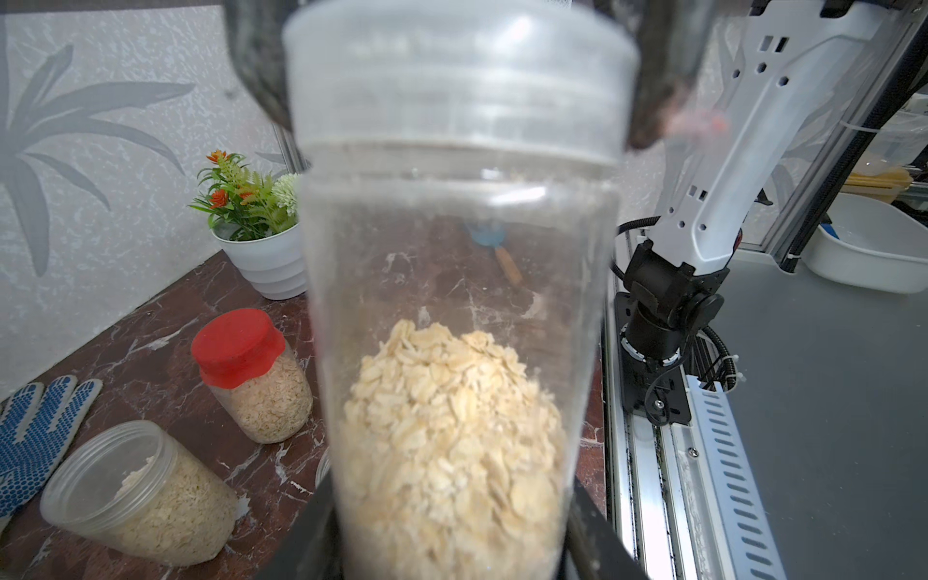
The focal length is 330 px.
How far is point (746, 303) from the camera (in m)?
0.510
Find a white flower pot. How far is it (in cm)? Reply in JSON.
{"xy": [268, 260], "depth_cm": 46.7}
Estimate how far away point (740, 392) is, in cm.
40.0
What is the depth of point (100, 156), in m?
0.478
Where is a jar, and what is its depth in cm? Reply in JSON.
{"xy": [253, 375], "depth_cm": 29.4}
